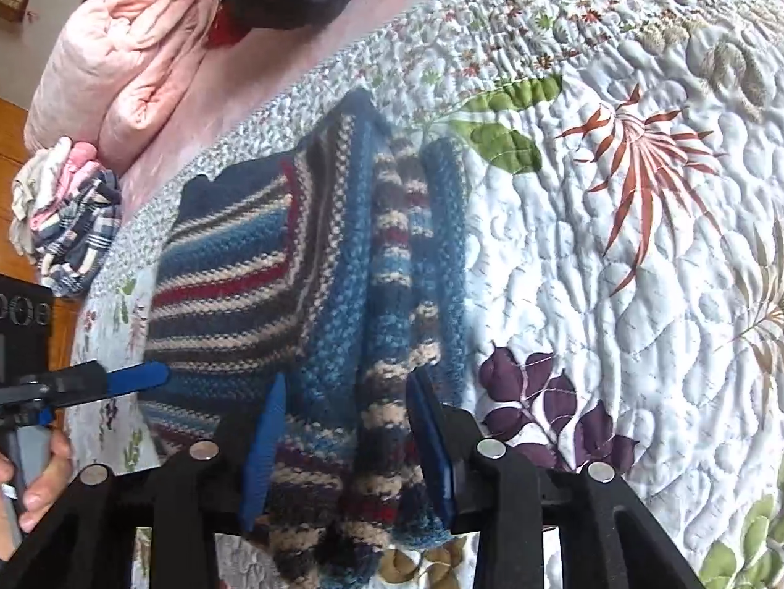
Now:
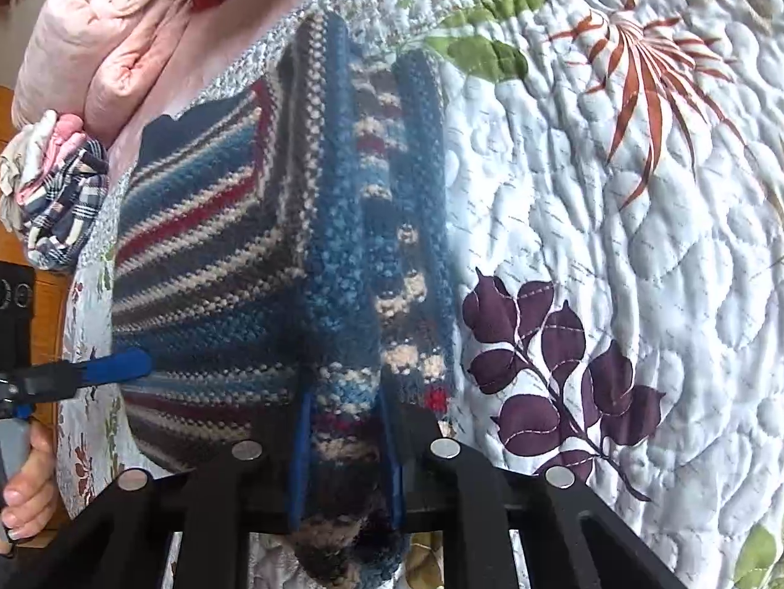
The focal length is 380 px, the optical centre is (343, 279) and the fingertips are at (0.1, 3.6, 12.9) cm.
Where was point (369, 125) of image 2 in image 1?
[393, 218]
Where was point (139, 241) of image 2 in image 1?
[174, 293]
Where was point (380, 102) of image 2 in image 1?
[408, 190]
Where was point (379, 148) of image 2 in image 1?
[402, 239]
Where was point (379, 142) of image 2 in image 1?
[402, 233]
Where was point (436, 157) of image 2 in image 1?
[458, 243]
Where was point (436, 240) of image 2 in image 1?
[455, 315]
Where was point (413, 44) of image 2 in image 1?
[439, 126]
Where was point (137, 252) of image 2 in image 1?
[172, 303]
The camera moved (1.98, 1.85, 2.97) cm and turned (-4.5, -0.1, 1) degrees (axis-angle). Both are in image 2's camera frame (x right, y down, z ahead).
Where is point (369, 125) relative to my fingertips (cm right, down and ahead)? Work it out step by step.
Match in image 1: (393, 218)
Lens distortion: too large to triangulate
Depth ≈ 13.6 cm
Right of the camera ≈ 1.0 cm
Down from the camera ≈ -5.8 cm
From the fingertips = (right, down, depth) - fingertips = (1.0, -5.8, 13.6) - (0.1, 3.6, 12.9) = (0.9, -9.4, 0.7) cm
Would closing now pinch that exact spot? no
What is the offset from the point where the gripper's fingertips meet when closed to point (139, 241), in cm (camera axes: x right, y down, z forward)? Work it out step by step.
Match in image 1: (174, 293)
Lens distortion: too large to triangulate
Depth ≈ 23.3 cm
Right of the camera ≈ -14.1 cm
Down from the camera ≈ -2.6 cm
From the fingertips = (right, down, depth) - fingertips = (-14.1, -2.6, 23.3) - (0.1, 3.6, 12.9) = (-14.2, -6.2, 10.4) cm
Would closing now pinch that exact spot? no
